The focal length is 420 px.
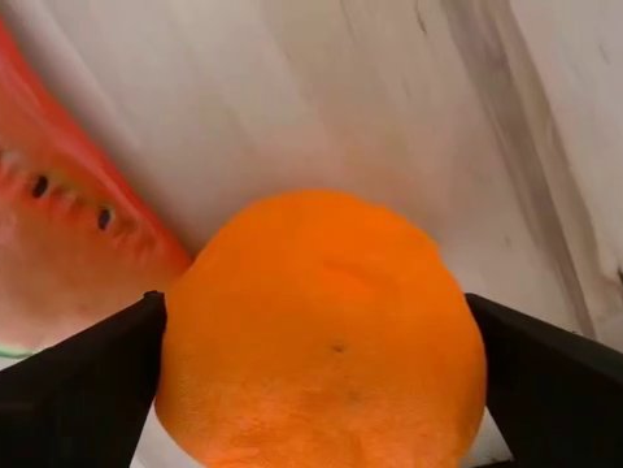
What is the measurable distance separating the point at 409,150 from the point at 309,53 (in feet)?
0.115

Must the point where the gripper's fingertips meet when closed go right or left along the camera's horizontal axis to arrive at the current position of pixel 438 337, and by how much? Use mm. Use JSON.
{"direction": "right", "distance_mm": 22}

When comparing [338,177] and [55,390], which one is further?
[338,177]

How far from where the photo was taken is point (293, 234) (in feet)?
0.277

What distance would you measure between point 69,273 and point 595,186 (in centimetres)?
13.7

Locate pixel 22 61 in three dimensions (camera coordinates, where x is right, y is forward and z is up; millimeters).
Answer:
(-72, 98, 43)

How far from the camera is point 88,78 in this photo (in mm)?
107

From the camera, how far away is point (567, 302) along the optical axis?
129 millimetres

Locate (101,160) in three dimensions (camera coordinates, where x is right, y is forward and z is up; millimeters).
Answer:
(-55, 107, 19)

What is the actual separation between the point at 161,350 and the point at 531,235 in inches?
3.99

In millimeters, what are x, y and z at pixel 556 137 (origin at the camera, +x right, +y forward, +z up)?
(60, 109, 24)

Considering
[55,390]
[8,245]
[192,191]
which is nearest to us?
[55,390]

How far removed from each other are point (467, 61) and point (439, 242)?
48 millimetres

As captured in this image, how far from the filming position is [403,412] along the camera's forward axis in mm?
78

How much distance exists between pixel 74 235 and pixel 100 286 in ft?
0.048

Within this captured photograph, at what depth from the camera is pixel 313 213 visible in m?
0.089

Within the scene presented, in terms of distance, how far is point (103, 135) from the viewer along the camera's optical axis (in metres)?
0.112

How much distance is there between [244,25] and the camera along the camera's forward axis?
0.328ft

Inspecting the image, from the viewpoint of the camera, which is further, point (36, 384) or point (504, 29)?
point (504, 29)

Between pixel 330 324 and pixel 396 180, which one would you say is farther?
pixel 396 180

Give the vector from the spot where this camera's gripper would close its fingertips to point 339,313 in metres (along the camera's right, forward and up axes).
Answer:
(0.003, -0.032, 0.005)

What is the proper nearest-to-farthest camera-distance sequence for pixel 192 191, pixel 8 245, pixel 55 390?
pixel 55 390, pixel 8 245, pixel 192 191

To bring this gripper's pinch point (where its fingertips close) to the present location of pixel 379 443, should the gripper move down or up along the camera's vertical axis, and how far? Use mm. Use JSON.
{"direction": "down", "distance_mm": 20}

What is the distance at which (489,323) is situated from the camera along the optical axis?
96 millimetres

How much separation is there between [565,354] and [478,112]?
6.0 cm

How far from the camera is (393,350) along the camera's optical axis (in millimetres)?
78

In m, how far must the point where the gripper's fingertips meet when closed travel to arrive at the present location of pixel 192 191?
0.049
